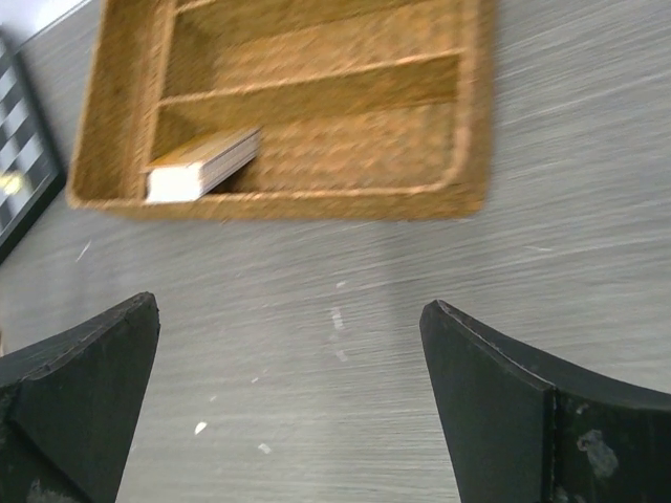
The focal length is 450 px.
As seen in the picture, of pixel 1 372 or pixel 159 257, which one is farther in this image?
pixel 159 257

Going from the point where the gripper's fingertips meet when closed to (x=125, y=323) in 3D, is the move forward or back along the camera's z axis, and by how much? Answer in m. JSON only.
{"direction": "back", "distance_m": 0.032}

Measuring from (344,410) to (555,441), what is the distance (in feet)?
0.844

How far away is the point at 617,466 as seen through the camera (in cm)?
6.3

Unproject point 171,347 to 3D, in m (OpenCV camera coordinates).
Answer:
(-0.147, 0.086, 0.395)

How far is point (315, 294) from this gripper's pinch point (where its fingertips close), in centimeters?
19.5

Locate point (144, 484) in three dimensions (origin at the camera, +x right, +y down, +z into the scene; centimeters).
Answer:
(-16.9, 20.6, 38.3)

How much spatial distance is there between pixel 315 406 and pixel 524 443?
0.259m

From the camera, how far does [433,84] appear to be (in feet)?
0.984

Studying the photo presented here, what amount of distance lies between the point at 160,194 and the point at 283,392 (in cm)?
17.8

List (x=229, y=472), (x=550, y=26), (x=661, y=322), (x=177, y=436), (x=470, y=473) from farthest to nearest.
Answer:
(x=177, y=436) → (x=229, y=472) → (x=550, y=26) → (x=661, y=322) → (x=470, y=473)

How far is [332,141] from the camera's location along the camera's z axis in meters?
0.355

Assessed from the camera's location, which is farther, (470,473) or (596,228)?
(596,228)

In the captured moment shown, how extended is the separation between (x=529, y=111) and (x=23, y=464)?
0.313m

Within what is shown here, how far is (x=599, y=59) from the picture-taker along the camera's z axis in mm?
286

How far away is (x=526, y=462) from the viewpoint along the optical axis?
8.4 centimetres

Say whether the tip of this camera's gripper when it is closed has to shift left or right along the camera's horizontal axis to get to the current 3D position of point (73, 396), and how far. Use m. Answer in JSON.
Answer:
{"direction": "left", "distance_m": 0.038}

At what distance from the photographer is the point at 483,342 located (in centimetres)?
10.5

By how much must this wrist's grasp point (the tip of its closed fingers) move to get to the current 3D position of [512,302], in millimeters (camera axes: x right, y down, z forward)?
(122, 14, 136)

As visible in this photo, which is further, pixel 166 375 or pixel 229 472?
pixel 166 375

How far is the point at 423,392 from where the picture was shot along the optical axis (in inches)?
11.73

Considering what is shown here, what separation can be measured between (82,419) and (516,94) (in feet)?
1.001

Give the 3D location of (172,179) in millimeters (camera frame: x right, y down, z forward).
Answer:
(-124, -54, 334)

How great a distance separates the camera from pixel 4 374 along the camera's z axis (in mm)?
75

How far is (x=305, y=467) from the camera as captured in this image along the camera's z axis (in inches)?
12.72

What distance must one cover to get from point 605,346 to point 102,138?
440mm

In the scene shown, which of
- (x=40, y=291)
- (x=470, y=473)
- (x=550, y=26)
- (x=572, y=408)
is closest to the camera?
(x=572, y=408)
